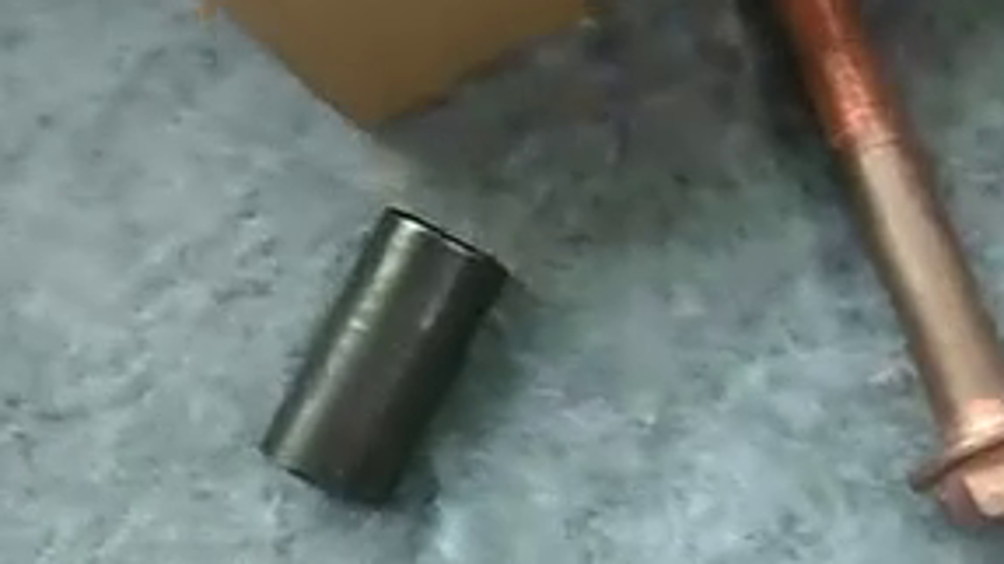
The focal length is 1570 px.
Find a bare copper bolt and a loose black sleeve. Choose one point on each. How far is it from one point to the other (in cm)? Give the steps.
Bare copper bolt: at (911, 243), depth ≈ 18.0 cm
Loose black sleeve: at (386, 355), depth ≈ 19.0 cm
Difference across the image ≈ 6.2 cm
Depth difference = 19.0 − 18.0 = 1.0 cm
Distance = √(difference across the image² + depth difference²) = √(6.2² + 1.0²) = 6.3 cm
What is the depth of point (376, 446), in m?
0.190
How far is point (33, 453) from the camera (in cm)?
21.8
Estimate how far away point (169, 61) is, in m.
0.221
